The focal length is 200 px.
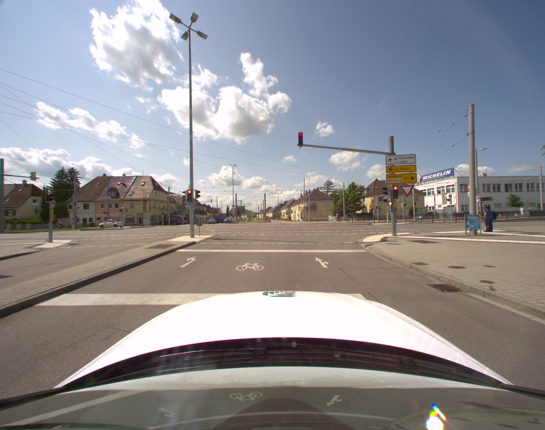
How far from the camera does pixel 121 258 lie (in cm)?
660

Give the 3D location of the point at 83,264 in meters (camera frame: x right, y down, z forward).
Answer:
(-5.64, 1.47, 5.96)

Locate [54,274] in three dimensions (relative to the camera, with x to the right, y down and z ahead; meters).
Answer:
(-5.24, 1.43, 4.82)

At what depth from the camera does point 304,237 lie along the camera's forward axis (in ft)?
43.1

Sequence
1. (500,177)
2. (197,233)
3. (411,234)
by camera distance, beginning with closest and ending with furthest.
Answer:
1. (411,234)
2. (197,233)
3. (500,177)

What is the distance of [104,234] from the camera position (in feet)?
61.0

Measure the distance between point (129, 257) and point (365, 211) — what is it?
53.5m

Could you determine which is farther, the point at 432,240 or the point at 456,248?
the point at 432,240

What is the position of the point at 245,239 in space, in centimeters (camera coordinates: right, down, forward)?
(-187, 156, 1245)

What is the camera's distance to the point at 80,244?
40.6 feet

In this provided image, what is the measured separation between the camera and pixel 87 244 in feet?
40.8

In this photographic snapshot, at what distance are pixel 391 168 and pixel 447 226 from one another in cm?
1142

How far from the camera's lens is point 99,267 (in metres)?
5.45

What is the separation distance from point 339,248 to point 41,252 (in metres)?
14.0

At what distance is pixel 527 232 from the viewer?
1249 centimetres

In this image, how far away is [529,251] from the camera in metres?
6.88

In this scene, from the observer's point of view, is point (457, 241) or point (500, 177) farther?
point (500, 177)

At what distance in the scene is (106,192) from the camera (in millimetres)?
48891

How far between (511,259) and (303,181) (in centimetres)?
5339

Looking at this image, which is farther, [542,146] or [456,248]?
[542,146]

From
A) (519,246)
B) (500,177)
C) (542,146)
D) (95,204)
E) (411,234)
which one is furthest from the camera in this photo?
(500,177)

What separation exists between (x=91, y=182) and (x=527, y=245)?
72.1m

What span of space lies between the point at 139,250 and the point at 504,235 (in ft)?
60.7
